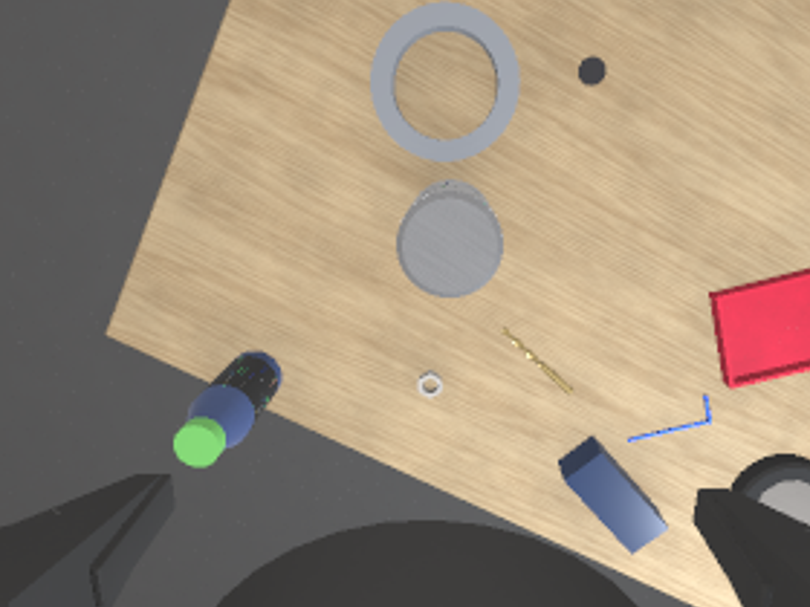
- Figure out whether the roll of tape at (x=418, y=30) lies left or right of the hand.
- Left.
- Figure out whether the bottle at (x=227, y=409) lies left or right of the hand.
- Left.
- Figure out whether the drill bit at (x=539, y=362) lies left or right of the hand.
- Right.
- Figure out whether the surface at (x=360, y=423) lies left or right of the hand.
- Left.
- Figure out whether the coin at (x=591, y=70) lies left or right of the hand.
- Right.
- Figure out whether the surface at (x=585, y=391) lies left or right of the hand.
- Right.
